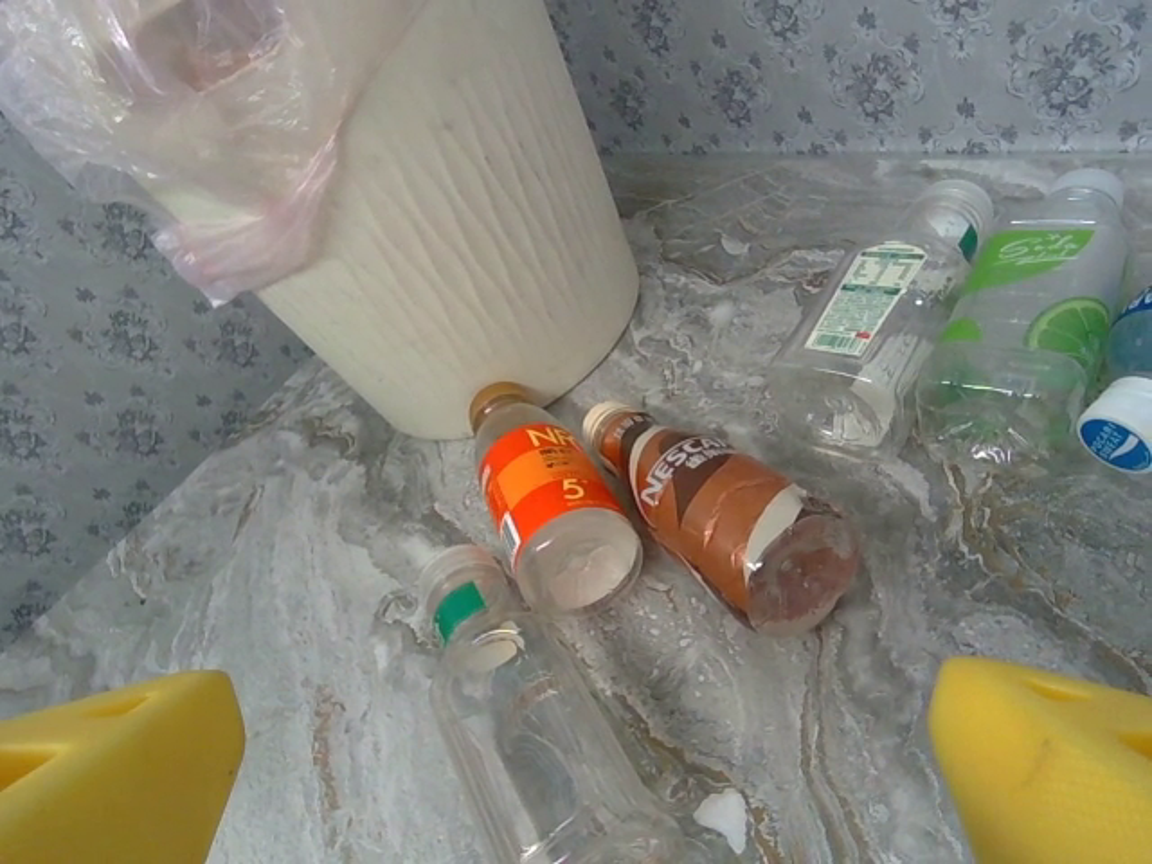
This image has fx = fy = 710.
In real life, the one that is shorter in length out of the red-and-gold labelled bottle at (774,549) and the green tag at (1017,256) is the green tag.
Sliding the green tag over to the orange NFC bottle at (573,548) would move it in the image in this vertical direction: down.
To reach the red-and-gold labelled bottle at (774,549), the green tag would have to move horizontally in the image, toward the left.
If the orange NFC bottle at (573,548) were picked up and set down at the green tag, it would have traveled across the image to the right.
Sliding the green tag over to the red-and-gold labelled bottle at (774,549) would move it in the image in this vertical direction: down.
